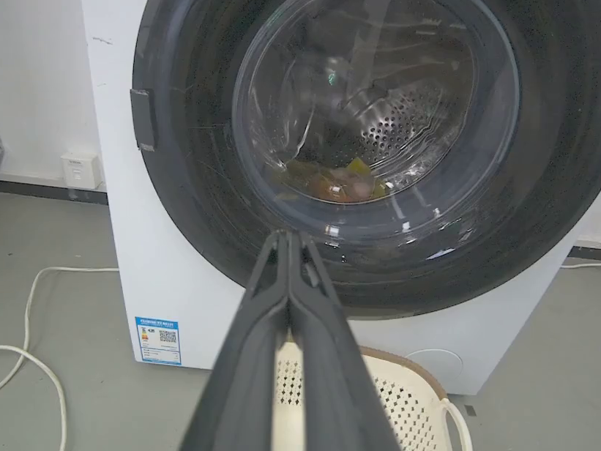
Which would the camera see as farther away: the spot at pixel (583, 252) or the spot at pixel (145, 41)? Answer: the spot at pixel (583, 252)
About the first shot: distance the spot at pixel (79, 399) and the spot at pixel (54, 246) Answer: 48.8 centimeters
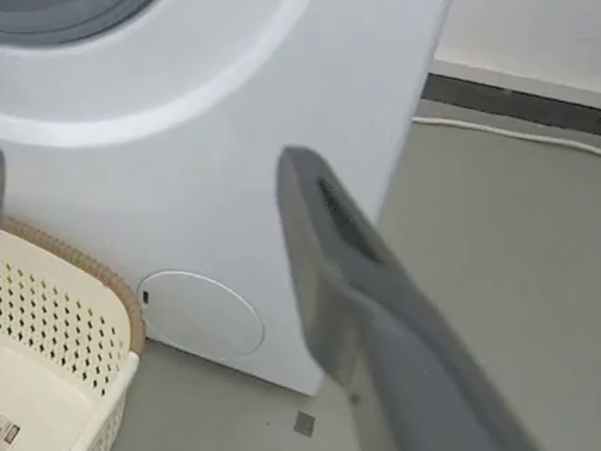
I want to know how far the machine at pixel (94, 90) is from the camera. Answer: 48.2 centimeters
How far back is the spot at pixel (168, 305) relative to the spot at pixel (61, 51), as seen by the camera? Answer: 14.2 centimeters
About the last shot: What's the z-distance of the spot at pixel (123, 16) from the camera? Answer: 43.5 centimeters
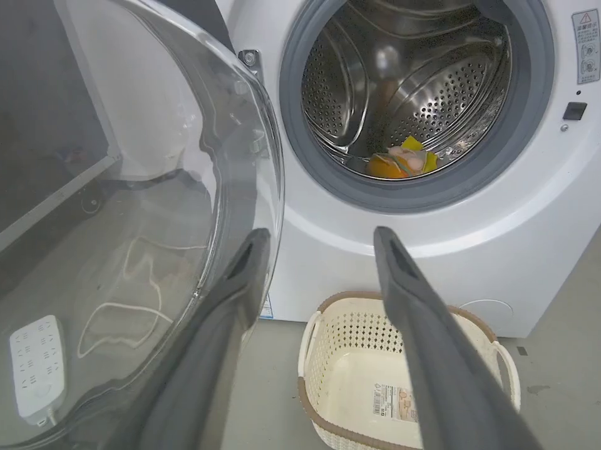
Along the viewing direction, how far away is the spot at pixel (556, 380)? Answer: 54.7 centimeters
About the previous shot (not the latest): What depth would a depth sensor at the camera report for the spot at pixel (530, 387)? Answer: 74.0 centimeters
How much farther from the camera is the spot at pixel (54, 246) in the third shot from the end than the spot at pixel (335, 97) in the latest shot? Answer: 15.7 centimeters
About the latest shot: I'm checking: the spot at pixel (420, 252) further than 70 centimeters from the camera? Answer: no
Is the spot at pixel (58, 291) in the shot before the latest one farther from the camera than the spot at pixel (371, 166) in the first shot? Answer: yes
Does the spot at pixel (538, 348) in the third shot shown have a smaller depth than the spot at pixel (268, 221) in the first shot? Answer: no
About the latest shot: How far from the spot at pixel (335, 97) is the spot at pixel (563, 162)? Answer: 51.4 centimeters
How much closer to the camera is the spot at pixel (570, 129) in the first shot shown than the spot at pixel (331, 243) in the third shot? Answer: 16.8 centimeters
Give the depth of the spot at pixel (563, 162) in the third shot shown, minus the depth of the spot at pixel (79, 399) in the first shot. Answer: -19.6 centimeters
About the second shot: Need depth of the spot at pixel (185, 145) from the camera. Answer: 47.7 centimeters
